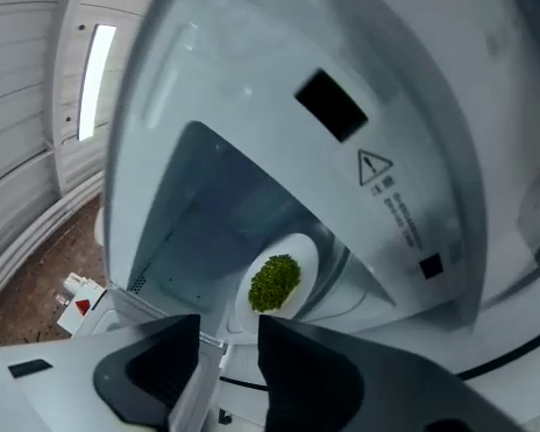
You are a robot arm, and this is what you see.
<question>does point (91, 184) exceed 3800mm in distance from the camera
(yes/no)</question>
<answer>no</answer>
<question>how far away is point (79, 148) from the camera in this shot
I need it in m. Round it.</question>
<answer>1.51m</answer>
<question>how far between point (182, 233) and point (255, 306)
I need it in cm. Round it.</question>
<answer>20cm</answer>
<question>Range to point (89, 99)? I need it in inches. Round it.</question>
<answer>39in</answer>
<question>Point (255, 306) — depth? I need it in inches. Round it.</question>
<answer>9in</answer>
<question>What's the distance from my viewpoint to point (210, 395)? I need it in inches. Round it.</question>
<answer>8in</answer>
